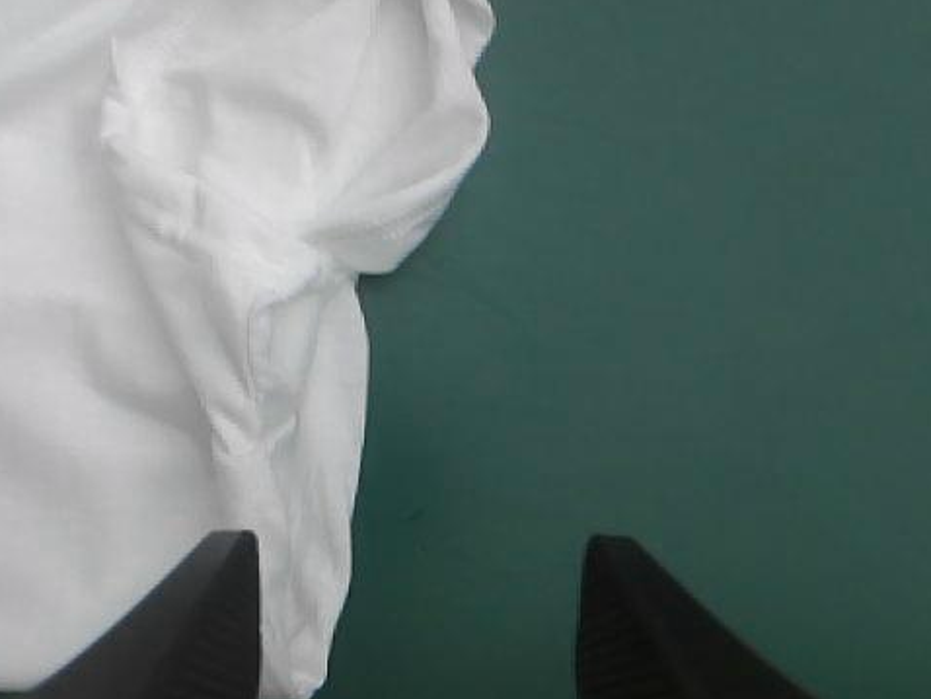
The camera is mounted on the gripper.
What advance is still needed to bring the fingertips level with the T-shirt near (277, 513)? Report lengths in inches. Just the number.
6.0
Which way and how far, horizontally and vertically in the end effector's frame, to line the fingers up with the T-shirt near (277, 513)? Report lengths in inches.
1.7 left and 3.0 down
